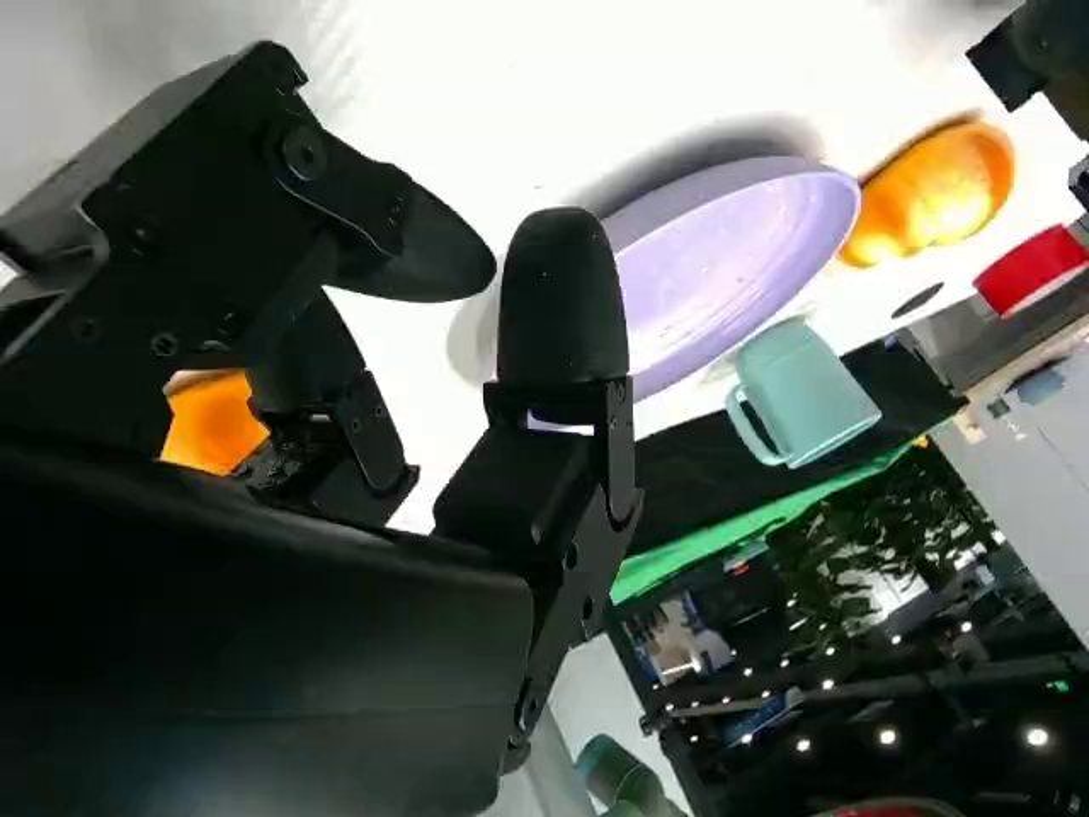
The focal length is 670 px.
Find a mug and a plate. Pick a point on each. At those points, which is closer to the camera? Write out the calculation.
Mug: pixel (800, 397), depth ≈ 48.3 cm
Plate: pixel (732, 262), depth ≈ 35.0 cm
Compare the depths: 35.0 < 48.3
Closer: plate
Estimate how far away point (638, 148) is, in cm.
22.8
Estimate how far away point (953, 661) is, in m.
4.029
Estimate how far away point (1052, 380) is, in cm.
217.0
